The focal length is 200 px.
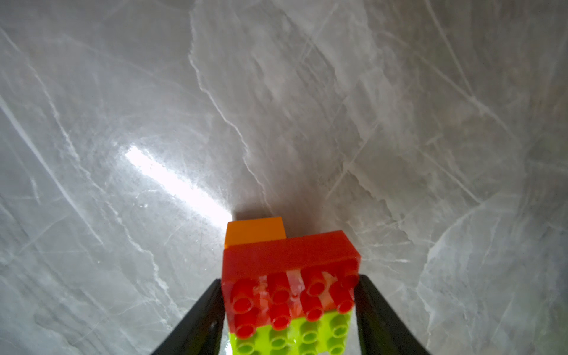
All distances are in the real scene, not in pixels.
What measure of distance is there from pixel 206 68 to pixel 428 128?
4.91 inches

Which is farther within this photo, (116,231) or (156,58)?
(116,231)

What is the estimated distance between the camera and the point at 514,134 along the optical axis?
12.3 cm

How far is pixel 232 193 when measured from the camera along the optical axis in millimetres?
118

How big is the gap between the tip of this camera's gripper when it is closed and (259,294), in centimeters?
1.3

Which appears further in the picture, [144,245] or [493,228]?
[493,228]

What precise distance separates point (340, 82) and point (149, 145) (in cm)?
10.4

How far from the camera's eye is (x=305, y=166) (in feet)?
0.38

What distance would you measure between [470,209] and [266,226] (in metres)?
0.14

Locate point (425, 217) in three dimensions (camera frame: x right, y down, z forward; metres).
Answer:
(0.099, 0.026, 0.138)

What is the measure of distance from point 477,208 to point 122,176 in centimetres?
22.8

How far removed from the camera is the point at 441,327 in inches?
7.21

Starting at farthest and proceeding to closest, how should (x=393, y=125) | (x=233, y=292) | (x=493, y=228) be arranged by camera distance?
(x=493, y=228), (x=393, y=125), (x=233, y=292)

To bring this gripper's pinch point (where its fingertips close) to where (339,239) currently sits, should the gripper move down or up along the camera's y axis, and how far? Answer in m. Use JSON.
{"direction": "up", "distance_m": 0.020}

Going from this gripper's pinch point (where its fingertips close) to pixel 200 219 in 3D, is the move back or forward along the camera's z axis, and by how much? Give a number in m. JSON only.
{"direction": "forward", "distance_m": 0.026}

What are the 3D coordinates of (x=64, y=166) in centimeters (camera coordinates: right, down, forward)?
(-11.3, -0.5, 10.3)

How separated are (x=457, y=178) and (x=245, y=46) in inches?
5.87

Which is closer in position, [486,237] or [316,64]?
[316,64]

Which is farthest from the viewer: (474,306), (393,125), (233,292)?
(474,306)

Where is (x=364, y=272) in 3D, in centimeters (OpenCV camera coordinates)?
(6.2, 6.7, 15.0)

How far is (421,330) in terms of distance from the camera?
18.2 cm

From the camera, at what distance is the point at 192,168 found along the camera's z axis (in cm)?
11.0

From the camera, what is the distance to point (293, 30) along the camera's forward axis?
0.09 metres

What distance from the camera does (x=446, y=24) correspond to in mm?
99

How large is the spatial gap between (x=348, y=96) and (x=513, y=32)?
3.54 inches

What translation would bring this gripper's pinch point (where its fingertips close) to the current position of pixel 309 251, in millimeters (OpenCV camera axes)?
(13, -17, 2)

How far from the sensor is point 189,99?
0.10 metres
